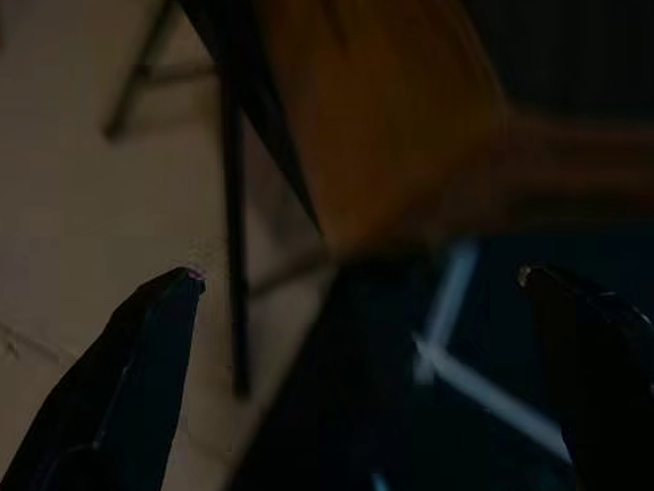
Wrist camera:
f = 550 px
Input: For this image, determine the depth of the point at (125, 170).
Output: 0.83 m
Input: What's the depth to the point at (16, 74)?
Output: 0.82 m
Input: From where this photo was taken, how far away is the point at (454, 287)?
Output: 0.96 m
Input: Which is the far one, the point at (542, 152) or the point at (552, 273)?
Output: the point at (542, 152)
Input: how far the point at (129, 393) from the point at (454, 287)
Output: 0.92 m
